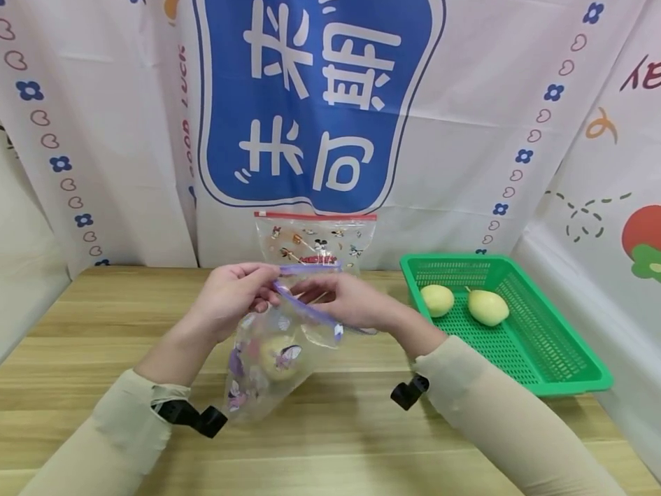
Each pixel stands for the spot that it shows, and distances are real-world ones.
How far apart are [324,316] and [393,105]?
462 mm

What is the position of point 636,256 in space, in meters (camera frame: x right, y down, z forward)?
(0.504, 0.016, 0.541)

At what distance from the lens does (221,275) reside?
41.8 cm

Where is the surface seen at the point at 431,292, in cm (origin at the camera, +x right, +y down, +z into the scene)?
(20.7, 10.0, 68.0)

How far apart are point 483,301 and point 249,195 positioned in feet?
1.755

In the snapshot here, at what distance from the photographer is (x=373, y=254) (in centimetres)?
83.5

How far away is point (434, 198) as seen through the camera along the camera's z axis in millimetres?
754

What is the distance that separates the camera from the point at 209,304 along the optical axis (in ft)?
1.236

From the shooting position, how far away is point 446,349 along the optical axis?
36.6cm

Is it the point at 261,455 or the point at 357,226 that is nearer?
the point at 261,455

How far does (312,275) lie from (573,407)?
53.1cm

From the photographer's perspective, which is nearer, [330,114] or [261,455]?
[261,455]

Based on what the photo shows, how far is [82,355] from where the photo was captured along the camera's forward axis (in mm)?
574

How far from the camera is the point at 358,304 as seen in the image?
0.417 metres

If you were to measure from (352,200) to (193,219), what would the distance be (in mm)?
355

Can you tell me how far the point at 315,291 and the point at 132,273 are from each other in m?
0.516

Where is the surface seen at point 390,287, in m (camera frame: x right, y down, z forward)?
(0.140, 0.101, 0.774)

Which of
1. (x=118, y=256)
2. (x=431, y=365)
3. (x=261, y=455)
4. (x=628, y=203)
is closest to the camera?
(x=431, y=365)

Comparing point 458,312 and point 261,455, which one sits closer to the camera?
point 261,455

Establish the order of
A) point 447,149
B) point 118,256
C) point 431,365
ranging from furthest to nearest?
point 118,256, point 447,149, point 431,365

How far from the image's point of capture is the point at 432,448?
497 millimetres

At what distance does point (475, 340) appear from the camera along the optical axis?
2.228ft

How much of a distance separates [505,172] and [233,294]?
647mm
